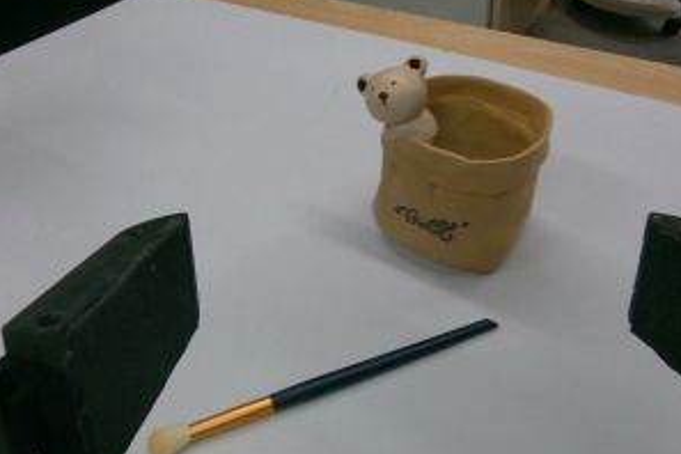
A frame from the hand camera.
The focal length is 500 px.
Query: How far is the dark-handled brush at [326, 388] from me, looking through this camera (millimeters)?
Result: 217 mm
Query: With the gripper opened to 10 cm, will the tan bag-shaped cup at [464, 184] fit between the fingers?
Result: Yes
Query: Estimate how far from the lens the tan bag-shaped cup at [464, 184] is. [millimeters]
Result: 217 mm
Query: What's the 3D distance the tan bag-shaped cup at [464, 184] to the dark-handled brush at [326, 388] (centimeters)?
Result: 10.7 cm
